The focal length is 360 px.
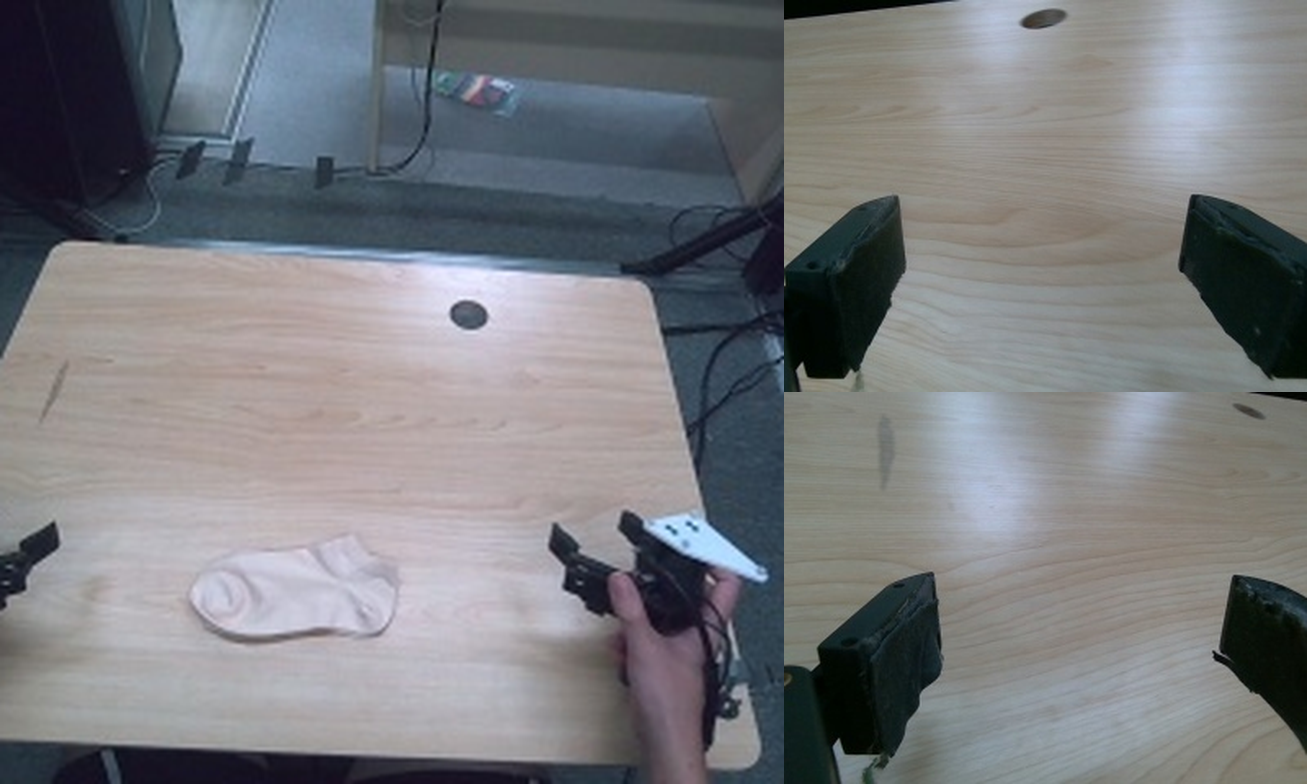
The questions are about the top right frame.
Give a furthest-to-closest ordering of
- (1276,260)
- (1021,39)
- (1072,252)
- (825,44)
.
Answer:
1. (825,44)
2. (1021,39)
3. (1072,252)
4. (1276,260)

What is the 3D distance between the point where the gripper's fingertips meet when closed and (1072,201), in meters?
0.086

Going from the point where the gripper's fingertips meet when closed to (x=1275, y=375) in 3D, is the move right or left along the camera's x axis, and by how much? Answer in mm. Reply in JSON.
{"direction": "right", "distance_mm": 45}

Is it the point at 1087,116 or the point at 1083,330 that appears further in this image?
the point at 1087,116

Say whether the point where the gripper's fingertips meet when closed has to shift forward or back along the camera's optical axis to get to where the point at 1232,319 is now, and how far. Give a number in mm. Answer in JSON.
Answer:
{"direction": "back", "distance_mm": 33}

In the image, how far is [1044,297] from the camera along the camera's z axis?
160 millimetres

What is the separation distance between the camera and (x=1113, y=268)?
0.166 meters

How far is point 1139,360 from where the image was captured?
0.138 m

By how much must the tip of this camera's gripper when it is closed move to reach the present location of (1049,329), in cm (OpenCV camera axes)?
(0.3, 5.0, 3.8)

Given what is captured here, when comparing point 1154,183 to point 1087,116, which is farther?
point 1087,116

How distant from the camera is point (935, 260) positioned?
0.181 m

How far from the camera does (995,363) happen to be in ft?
0.469

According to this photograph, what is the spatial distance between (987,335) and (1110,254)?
67mm

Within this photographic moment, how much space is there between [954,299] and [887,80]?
0.851 ft

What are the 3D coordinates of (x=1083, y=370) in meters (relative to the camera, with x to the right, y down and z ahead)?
(0.014, 0.067, 0.138)

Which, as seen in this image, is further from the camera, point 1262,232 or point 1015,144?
point 1015,144

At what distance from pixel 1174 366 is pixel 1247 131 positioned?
145 millimetres

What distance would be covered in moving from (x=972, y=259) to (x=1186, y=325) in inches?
3.97

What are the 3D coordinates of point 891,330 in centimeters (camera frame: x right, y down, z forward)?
(-7.1, 6.2, 15.8)

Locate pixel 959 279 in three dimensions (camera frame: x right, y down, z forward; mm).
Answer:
(-42, 41, 171)

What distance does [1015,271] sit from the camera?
17.1cm

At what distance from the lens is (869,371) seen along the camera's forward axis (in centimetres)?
14.6

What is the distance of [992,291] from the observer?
165 mm

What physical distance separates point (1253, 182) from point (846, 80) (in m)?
0.367

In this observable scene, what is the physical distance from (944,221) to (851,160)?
4.30 inches

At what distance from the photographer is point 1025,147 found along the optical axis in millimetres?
234

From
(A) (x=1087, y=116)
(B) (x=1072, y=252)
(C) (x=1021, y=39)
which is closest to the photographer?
(B) (x=1072, y=252)
